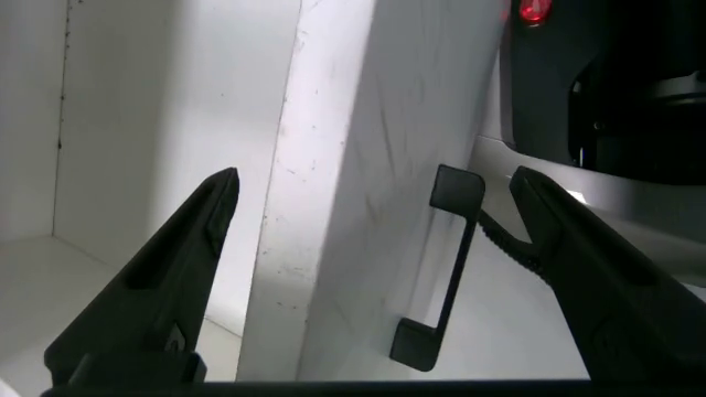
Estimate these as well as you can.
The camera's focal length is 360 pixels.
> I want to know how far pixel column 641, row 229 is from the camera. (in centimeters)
About 33.3 cm.
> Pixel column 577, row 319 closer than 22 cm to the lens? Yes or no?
yes
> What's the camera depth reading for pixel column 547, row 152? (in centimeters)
Depth: 33.3 cm.
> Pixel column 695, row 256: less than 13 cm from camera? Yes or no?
no
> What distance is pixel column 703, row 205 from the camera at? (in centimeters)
I'd say 31.1 cm.
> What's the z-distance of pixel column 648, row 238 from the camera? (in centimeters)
33.5 cm.
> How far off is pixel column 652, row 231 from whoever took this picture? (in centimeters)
About 33.0 cm from the camera.
